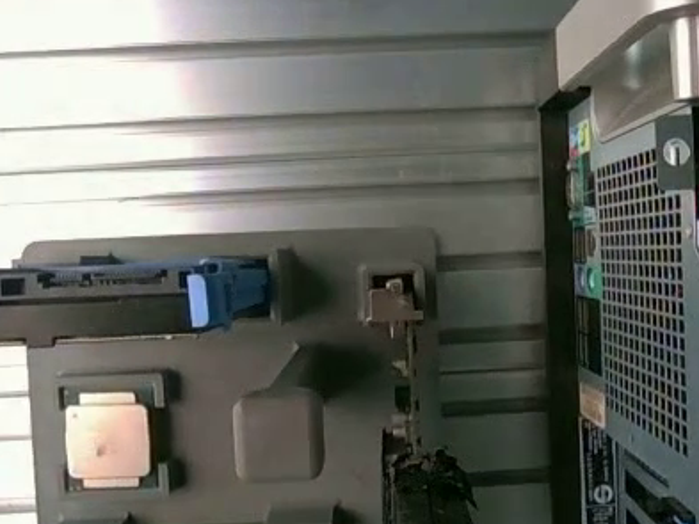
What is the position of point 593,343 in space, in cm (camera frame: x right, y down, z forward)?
(11.9, 4.0, 33.4)

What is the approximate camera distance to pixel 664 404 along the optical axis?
0.833ft

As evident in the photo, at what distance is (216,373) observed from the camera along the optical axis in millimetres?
376

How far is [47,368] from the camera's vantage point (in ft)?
1.240

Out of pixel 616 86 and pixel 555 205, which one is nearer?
pixel 616 86

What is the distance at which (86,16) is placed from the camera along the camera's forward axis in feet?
1.258

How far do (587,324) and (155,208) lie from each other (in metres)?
0.233

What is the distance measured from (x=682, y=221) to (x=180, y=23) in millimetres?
276

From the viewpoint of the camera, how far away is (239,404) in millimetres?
237

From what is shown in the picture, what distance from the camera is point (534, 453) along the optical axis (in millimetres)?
377

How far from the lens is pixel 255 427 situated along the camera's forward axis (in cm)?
23.5

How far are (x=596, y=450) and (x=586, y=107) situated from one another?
0.581 feet

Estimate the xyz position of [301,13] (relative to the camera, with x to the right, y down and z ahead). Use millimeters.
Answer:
(-25, -133, 378)

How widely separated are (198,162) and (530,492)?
0.255 meters

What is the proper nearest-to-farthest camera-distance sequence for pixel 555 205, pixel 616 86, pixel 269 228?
pixel 616 86, pixel 555 205, pixel 269 228

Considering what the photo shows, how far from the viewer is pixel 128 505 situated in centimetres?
37.6

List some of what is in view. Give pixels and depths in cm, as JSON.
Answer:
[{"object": "grey holder", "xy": [342, 377], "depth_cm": 37.5}, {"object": "computer case", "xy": [682, 290], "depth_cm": 23.4}, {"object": "square silver processor chip", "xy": [112, 436], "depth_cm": 36.1}, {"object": "slatted metal table", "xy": [217, 38], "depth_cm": 38.0}, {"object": "gpu", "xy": [402, 427], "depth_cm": 30.8}, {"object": "hard drive", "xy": [75, 304], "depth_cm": 22.7}]
